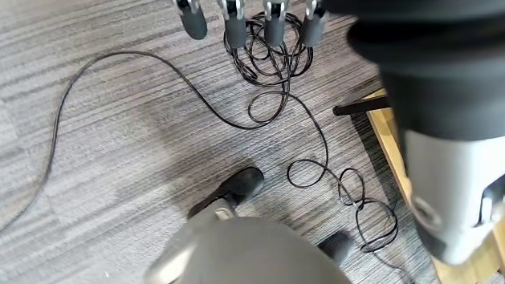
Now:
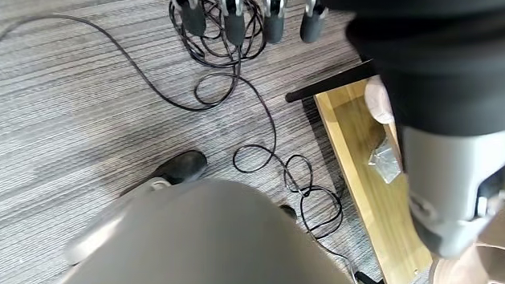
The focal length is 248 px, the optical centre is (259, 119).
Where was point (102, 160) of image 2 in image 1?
[173, 180]
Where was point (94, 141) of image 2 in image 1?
[165, 163]
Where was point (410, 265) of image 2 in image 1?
[470, 278]
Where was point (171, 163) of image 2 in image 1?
[232, 180]
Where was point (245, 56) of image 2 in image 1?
[293, 73]
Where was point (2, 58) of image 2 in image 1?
[82, 93]
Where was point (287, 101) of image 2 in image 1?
[335, 114]
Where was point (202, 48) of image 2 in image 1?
[253, 69]
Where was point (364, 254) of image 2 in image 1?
[419, 266]
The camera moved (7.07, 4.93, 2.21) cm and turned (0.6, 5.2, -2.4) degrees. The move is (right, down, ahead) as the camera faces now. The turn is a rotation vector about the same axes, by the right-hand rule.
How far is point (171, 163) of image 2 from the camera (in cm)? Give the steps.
In image 1: (232, 180)
Lens distortion: small
Without the rotation = (232, 180) rotated by (-0.6, -5.2, 2.4) degrees = (206, 182)
Disparity in x = 206 − 171 = 35 px
Pixels from centre = 206 − 259 = -53 px
Depth = (focal length × move right − pixels from centre × move ahead) / disparity = (248 × 7.07 − (-53) × 2.21) / 35 = (1753.36 − (-117.13)) / 35 = 1870.49 / 35 = 53.4 cm
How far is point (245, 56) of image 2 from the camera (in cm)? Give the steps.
In image 1: (293, 73)
Lens distortion: small
Without the rotation = (293, 73) rotated by (-0.6, -5.2, 2.4) degrees = (272, 77)
Disparity in x = 272 − 245 = 27 px
Pixels from centre = 272 − 259 = 13 px
Depth = (focal length × move right − pixels from centre × move ahead) / disparity = (248 × 7.07 − 13 × 2.21) / 27 = (1753.36 − 28.73) / 27 = 1724.63 / 27 = 63.9 cm
